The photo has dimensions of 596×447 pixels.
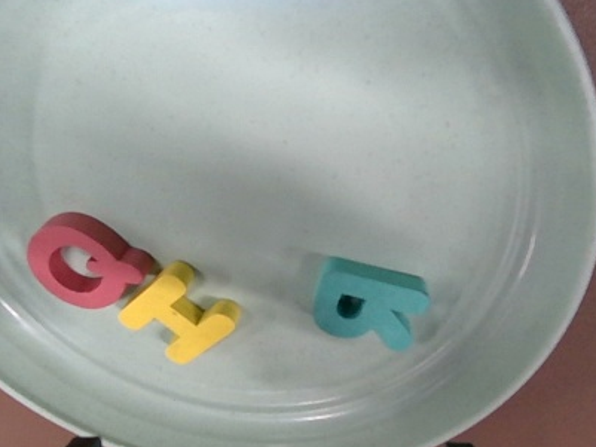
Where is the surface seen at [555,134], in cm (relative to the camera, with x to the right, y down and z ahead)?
(6.1, -2.1, 13.7)

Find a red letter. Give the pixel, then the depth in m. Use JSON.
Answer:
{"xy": [83, 262], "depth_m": 0.190}

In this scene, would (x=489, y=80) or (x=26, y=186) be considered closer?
(x=489, y=80)

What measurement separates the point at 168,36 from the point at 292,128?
3.9 cm

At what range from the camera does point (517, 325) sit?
0.16 m

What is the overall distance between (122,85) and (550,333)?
13.4 cm

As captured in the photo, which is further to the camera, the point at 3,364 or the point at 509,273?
the point at 3,364

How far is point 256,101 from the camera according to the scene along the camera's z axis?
0.513 feet

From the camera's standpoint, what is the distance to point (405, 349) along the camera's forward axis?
7.47 inches

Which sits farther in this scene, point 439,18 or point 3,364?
point 3,364

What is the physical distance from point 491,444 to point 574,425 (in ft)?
0.10

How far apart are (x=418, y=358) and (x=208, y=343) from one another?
0.07m

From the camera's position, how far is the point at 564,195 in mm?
141

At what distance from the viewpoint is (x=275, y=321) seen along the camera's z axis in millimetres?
193

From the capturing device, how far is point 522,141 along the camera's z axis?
14.8 cm

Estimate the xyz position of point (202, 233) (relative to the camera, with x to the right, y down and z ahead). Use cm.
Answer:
(-2.9, 0.3, 18.0)

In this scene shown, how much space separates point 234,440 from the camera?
8.16 inches

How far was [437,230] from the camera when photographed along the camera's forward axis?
0.17 metres
